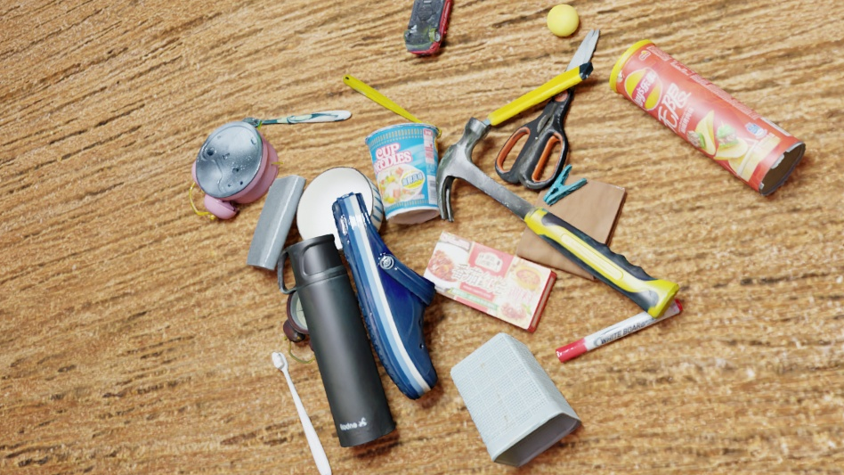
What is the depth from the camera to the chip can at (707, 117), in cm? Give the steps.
Opposite edges: (617, 60), (790, 175)
Physical size across the view ≈ 23.1 cm
Apparent size = sqrt((790 - 617)^2 + (175 - 60)^2) = 208 px
Focal length ≈ 820 px
Depth = focal length * physical size / apparent size = 820 * 23.1 / 208 = 91.1 cm
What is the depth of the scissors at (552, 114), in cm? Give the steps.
Opposite edges: (599, 32), (496, 171)
Physical size across the view ≈ 21.8 cm
Apparent size = sqrt((599 - 496)^2 + (171 - 32)^2) = 173 px
Depth = focal length * physical size / apparent size = 820 * 21.8 / 173 = 103.3 cm
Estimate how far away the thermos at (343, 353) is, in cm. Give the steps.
Opposite edges: (299, 241), (375, 440)
Physical size across the view ≈ 25.4 cm
Apparent size = sqrt((375 - 299)^2 + (440 - 241)^2) = 213 px
Depth = focal length * physical size / apparent size = 820 * 25.4 / 213 = 97.8 cm
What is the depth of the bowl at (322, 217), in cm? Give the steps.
Opposite edges: (297, 209), (383, 209)
Physical size across the view ≈ 11.3 cm
Apparent size = 383 - 297 = 86 px
Depth = focal length * physical size / apparent size = 820 * 11.3 / 86 = 107.7 cm
